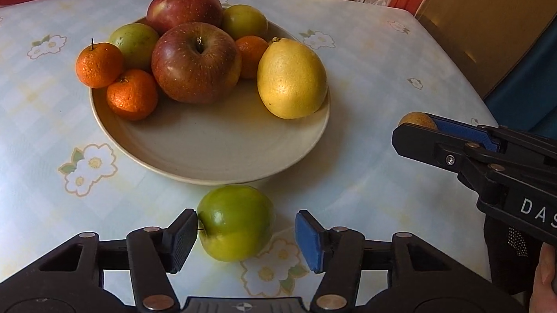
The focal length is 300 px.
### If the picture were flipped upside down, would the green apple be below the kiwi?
No.

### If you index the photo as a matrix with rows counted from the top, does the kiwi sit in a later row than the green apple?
No.

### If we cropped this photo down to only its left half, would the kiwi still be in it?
No.

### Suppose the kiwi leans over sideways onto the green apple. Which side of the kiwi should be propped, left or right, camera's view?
Left.

